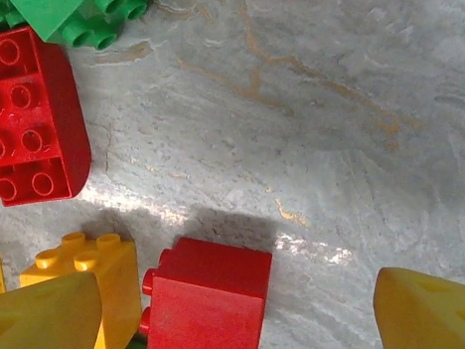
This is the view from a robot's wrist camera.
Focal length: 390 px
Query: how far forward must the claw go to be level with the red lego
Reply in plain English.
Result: Estimated 24 mm.
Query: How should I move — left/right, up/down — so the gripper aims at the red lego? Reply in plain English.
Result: The move is 10 mm left and 35 mm down.
